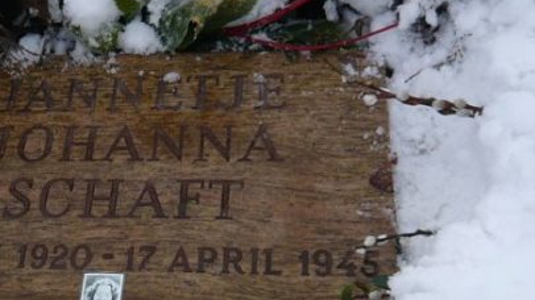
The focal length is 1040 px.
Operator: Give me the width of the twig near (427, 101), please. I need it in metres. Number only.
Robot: 0.007
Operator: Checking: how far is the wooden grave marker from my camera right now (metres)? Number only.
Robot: 0.965
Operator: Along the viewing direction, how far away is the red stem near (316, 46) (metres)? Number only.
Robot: 1.022
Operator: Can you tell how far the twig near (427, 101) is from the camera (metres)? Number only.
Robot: 0.920
